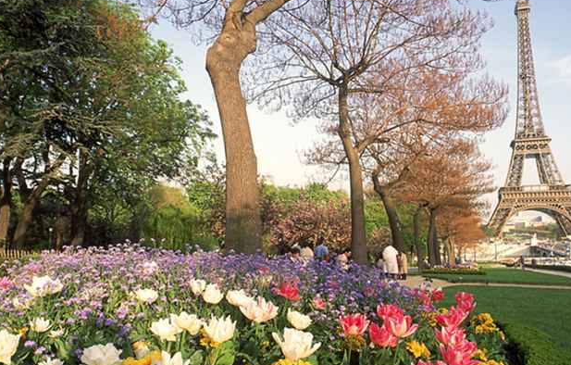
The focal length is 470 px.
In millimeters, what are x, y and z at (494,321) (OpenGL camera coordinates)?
(2731, -1819, -5963)

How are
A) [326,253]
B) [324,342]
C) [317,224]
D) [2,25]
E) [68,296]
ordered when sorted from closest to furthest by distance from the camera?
1. [324,342]
2. [68,296]
3. [326,253]
4. [2,25]
5. [317,224]

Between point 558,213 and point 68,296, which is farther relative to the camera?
point 558,213

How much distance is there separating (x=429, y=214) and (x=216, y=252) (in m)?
29.6

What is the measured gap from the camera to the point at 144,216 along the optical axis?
85.6 feet

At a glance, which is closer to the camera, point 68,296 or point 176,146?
point 68,296

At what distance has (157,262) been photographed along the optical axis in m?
4.75

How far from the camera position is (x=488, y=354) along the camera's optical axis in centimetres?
357

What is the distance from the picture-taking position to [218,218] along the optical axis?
2592 centimetres

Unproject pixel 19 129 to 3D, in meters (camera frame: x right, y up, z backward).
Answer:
(-9.22, 1.84, -16.90)

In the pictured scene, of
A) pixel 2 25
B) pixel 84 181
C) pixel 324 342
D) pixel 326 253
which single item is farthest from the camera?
pixel 84 181

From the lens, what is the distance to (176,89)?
2571cm

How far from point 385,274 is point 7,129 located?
16.2 metres

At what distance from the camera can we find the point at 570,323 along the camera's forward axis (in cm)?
745

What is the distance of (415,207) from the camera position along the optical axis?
35.2 m

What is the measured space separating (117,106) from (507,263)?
5157 centimetres

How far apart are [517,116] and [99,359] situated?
59.3 metres

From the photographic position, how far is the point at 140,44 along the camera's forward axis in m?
22.4

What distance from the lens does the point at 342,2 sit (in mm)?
12336

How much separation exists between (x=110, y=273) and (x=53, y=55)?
1332cm

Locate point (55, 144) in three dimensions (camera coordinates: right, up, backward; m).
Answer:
(-7.63, 1.27, -16.11)

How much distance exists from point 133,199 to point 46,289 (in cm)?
1972

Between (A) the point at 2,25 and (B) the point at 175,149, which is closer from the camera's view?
(A) the point at 2,25
